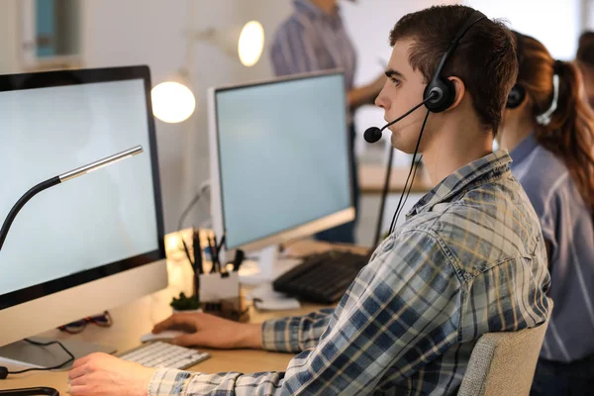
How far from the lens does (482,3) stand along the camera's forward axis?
14.3ft

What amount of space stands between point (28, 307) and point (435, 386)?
0.67m

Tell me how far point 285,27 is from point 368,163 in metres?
1.09

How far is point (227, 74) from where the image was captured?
477cm

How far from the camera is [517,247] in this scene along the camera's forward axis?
1047 millimetres

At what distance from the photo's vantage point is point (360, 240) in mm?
4781

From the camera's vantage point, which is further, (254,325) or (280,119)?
(280,119)

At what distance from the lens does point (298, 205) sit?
192 centimetres

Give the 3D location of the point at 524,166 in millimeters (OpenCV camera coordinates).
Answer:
(535, -73, 1793)

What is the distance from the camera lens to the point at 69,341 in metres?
1.45

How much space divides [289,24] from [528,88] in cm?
194

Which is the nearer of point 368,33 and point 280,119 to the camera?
point 280,119

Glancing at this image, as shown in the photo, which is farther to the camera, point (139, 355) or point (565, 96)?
point (565, 96)

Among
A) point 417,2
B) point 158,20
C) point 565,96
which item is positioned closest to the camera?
point 565,96

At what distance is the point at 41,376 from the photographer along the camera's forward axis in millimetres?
1272

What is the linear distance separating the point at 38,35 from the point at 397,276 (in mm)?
2884

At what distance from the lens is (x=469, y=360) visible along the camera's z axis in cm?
96

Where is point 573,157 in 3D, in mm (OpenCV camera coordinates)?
(663, -96, 1822)

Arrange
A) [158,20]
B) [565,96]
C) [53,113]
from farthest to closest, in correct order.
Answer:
[158,20], [565,96], [53,113]

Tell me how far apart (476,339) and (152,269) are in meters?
0.71

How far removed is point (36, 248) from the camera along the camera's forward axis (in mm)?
1258

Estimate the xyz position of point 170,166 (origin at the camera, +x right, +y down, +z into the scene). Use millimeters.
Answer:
(-691, -171, 4164)

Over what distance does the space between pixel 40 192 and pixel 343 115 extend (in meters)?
0.99
